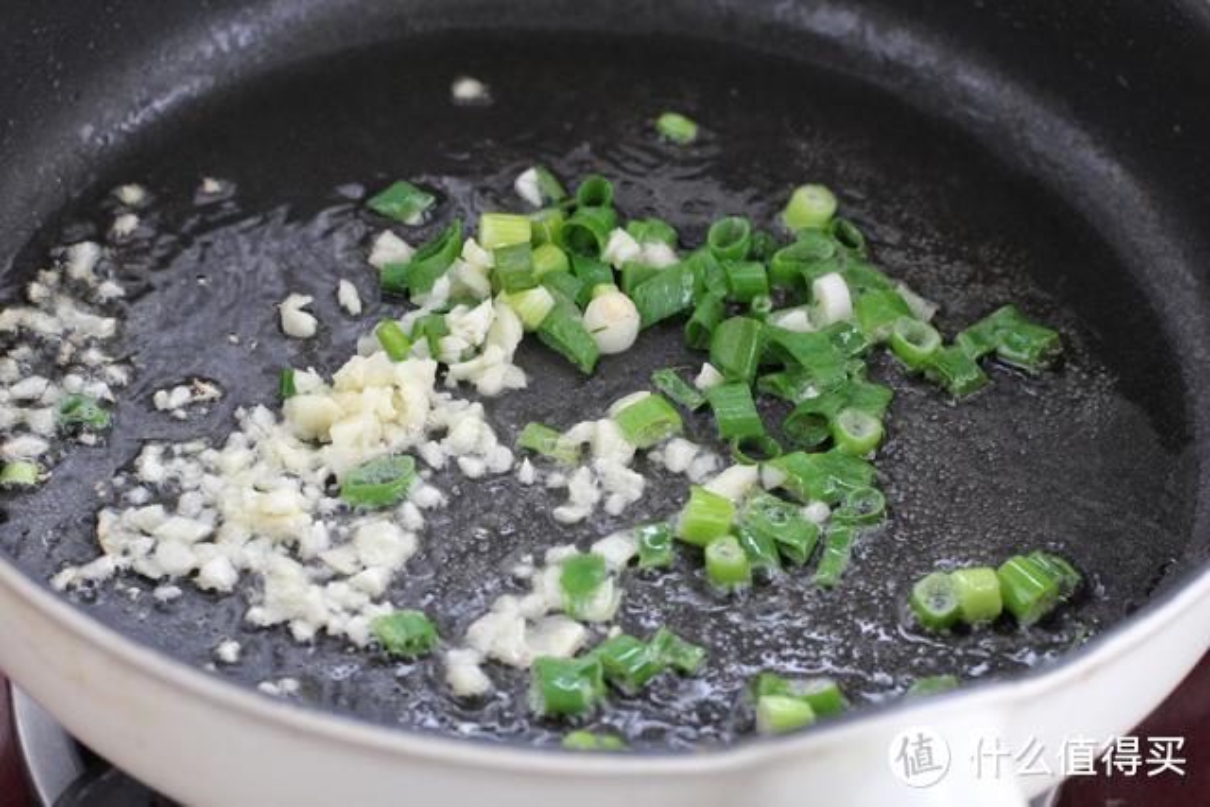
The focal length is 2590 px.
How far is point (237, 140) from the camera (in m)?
0.562
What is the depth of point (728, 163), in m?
0.563
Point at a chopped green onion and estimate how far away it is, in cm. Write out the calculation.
Position in the image: (823, 475)
Edge pixels: (768, 463), (872, 477)
Size in the image = sqrt((872 - 768)**2 + (477 - 463)**2) = 105 px
Physical size ~ 2.0 cm
Distance = focal length * physical size / size in the image = 2590 * 2.0 / 105 = 49.3 cm
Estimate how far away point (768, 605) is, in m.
0.471
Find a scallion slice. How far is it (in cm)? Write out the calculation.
Position in the image: (424, 263)
Edge pixels: (384, 293), (460, 235)
Size in the image = sqrt((460 - 384)**2 + (293 - 235)**2) = 96 px
Physical size ~ 1.9 cm
Distance = focal length * physical size / size in the image = 2590 * 1.9 / 96 = 51.3 cm
